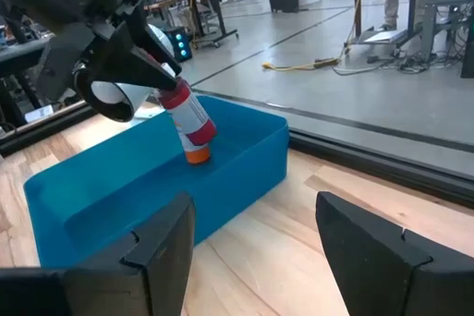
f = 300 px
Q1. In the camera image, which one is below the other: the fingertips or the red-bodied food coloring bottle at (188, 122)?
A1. the fingertips

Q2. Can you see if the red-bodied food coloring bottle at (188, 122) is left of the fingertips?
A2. yes

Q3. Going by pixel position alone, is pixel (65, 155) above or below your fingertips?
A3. above

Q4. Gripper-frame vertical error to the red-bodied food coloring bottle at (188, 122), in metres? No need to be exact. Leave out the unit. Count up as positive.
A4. -0.03

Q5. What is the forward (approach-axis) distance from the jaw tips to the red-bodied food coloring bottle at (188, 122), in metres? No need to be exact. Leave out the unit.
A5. 0.22

